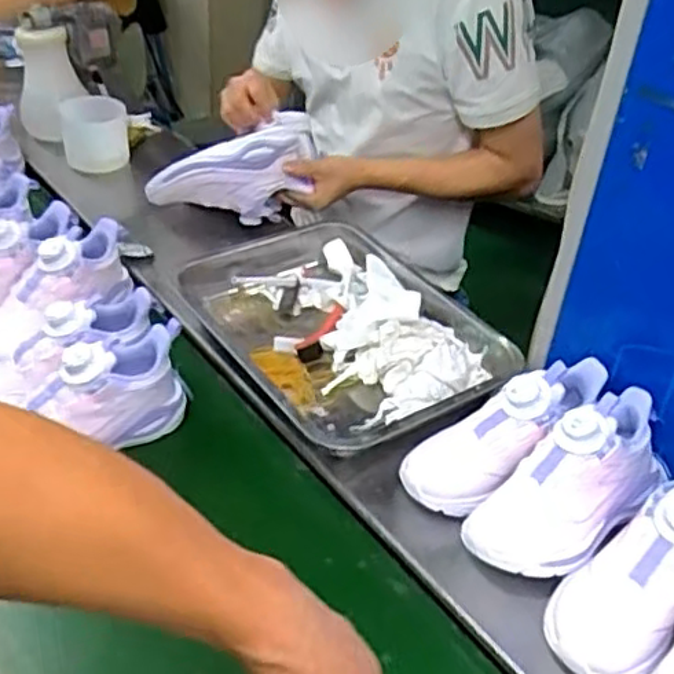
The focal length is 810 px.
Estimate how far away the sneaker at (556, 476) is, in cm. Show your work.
Edges: (650, 394), (488, 565)
Actual span across the line of sight ≈ 19.8 cm
Span in pixels = sqrt((650 - 488)^2 + (565 - 394)^2) = 236 px
Distance from the camera = focal length * actual span / span in pixels = 810 * 19.8 / 236 = 68.0 cm
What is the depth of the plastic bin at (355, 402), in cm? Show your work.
Edges: (179, 273), (523, 368)
Actual span across the line of sight ≈ 39.9 cm
Span in pixels = sqrt((523 - 179)^2 + (368 - 273)^2) = 357 px
Distance from the camera = focal length * actual span / span in pixels = 810 * 39.9 / 357 = 90.5 cm
